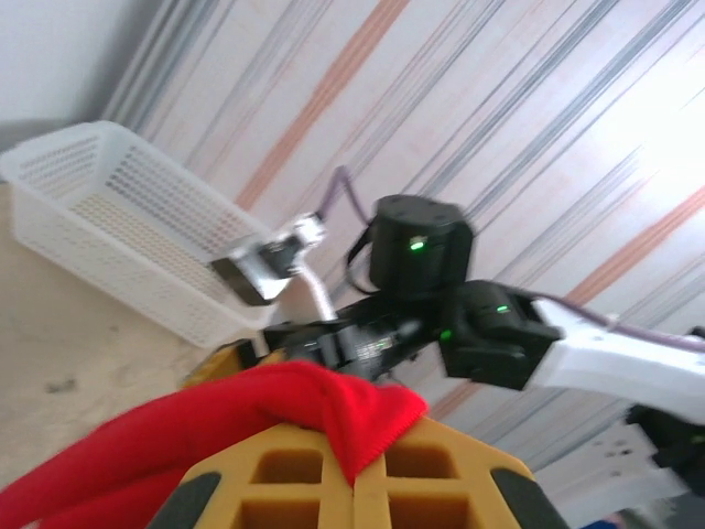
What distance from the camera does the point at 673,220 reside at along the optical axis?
2.105 feet

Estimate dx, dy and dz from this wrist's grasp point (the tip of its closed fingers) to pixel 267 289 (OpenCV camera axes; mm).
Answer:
(-51, -17, 174)

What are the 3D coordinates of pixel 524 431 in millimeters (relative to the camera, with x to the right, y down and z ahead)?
(330, 317, 795)

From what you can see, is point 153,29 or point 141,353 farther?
point 153,29

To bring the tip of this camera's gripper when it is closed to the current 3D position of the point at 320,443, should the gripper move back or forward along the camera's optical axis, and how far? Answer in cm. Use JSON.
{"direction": "back", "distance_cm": 2.2}

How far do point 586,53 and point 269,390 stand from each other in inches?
27.29

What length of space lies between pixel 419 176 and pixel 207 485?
2.172ft

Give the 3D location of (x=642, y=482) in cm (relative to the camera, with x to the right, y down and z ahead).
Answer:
(27.4, 20.4, 39.4)

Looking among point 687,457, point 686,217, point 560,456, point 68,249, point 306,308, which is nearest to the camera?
point 306,308

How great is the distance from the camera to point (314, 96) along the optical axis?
67.5 centimetres

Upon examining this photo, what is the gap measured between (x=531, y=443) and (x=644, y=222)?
444mm

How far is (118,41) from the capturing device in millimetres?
690

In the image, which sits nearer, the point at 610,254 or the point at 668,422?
the point at 668,422

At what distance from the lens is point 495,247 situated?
701mm

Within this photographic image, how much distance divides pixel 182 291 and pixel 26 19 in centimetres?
40.9

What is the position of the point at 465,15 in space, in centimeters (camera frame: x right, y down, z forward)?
(16.7, -34.9, 60.5)

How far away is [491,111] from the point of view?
639 millimetres

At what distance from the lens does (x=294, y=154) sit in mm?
709

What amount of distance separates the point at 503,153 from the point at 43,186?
25.16 inches

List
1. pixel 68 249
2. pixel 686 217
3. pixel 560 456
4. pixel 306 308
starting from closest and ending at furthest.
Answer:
pixel 306 308
pixel 68 249
pixel 686 217
pixel 560 456

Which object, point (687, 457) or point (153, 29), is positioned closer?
point (687, 457)

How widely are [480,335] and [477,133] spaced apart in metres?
0.439

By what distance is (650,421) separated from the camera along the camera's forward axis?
1.353ft

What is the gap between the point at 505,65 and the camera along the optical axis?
616 mm

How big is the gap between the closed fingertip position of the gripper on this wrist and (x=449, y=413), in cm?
78.5

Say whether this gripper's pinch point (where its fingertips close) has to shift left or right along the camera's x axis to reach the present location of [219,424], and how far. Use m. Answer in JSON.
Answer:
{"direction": "left", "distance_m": 0.028}

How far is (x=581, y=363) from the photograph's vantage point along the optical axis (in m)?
0.327
